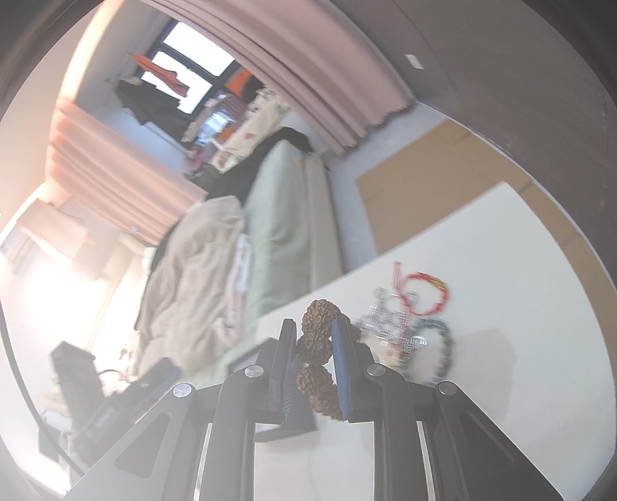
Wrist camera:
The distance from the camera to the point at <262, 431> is 0.21 m.
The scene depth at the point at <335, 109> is 1.24 m.
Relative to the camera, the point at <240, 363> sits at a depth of 0.31 m.
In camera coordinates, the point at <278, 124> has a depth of 1.42 m.
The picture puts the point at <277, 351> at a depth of 0.09 m.
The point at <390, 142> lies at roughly 1.23 m from the camera.
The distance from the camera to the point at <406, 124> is 1.21 m.
